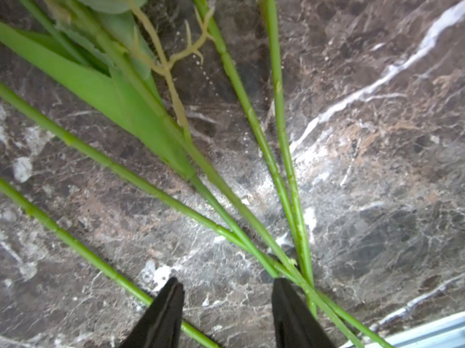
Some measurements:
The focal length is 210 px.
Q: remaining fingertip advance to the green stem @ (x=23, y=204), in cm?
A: About 4.6 cm
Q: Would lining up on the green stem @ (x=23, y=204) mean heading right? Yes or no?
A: No
